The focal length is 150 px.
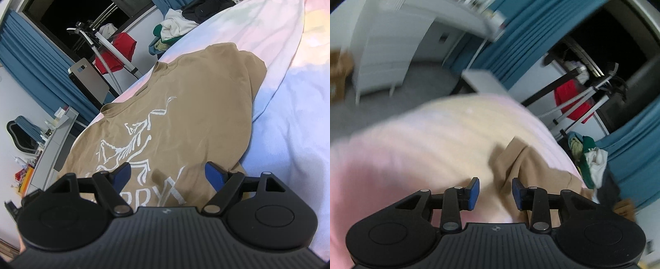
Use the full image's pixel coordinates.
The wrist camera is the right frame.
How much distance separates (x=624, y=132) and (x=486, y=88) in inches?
55.47

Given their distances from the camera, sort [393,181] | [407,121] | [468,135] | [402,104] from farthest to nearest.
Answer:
[402,104], [468,135], [407,121], [393,181]

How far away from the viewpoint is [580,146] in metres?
1.210

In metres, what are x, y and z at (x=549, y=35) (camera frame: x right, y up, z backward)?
(0.507, 1.022, -1.127)

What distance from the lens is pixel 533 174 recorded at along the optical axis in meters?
0.200

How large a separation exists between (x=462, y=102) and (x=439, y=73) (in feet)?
4.706

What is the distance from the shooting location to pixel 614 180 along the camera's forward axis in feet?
3.455

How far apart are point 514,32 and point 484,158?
1.520 m

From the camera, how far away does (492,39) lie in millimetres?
1214

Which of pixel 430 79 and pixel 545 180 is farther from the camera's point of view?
pixel 430 79

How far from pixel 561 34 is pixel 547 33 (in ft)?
0.460

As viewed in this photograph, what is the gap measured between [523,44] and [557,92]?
25.06 inches

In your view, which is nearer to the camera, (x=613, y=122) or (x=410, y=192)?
(x=410, y=192)

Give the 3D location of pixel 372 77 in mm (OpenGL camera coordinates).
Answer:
(-732, 393, -616)

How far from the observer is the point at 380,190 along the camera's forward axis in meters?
0.111

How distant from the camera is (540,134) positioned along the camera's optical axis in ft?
1.192

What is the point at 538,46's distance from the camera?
47.78 inches

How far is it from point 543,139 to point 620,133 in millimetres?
1426

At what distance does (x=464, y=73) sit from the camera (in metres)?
0.886

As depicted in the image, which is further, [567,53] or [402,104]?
[567,53]

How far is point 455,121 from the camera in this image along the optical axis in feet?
0.745

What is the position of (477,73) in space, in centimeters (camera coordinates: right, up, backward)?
(-13.0, 49.9, -100.7)

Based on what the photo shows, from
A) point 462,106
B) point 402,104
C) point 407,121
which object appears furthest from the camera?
point 402,104
